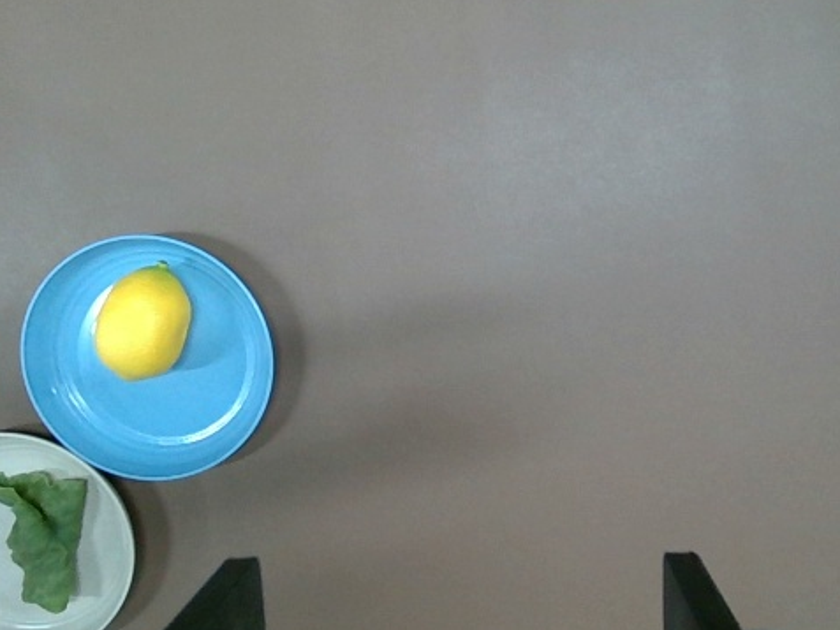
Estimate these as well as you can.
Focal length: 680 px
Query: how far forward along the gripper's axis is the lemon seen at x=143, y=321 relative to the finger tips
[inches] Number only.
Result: 13.0
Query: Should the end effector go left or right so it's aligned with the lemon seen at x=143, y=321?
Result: left
